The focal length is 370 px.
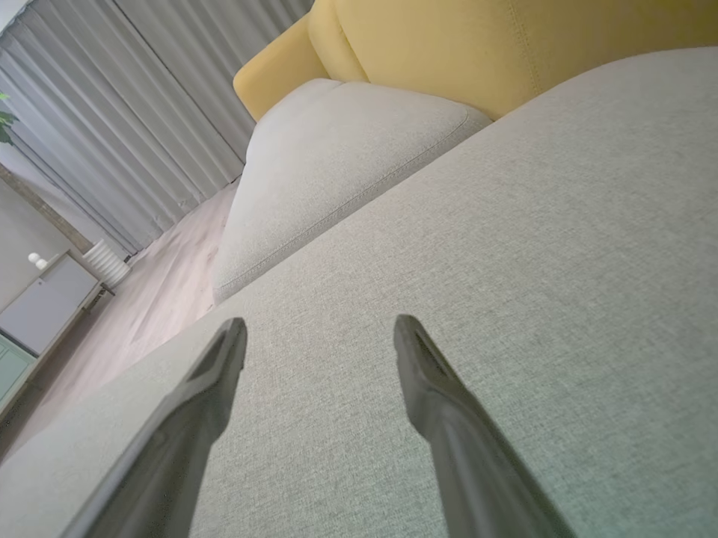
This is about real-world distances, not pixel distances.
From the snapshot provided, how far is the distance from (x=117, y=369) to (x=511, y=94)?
1793mm

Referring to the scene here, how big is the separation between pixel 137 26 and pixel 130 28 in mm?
59

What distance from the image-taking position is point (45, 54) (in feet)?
9.398

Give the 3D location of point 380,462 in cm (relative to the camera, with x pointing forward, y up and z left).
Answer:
(17.7, -9.5, -1.1)

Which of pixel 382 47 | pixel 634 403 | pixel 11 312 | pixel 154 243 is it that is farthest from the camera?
pixel 154 243

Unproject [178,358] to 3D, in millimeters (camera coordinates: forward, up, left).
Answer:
(378, -98, 198)

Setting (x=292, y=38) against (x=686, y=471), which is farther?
(x=292, y=38)

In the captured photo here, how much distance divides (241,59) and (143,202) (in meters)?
1.668

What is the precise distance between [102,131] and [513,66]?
12.610ft

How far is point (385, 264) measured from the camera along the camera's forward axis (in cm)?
29.9

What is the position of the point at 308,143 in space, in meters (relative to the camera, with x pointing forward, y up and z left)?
(0.883, 0.296, 0.120)

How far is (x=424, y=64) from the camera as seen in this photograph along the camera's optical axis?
79.7 centimetres

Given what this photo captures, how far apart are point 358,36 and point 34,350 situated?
239.2 centimetres

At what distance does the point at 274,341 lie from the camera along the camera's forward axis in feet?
0.958

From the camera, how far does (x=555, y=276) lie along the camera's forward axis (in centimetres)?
21.2

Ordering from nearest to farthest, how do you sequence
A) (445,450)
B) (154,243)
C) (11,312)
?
1. (445,450)
2. (11,312)
3. (154,243)

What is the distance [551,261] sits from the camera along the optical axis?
0.221 m

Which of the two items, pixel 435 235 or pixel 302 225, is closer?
pixel 435 235

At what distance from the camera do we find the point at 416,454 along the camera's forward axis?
0.563 ft

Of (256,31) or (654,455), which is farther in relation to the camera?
(256,31)

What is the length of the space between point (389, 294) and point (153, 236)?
4.117 meters

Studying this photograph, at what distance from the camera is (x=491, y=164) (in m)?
0.345

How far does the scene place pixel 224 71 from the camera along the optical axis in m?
3.234
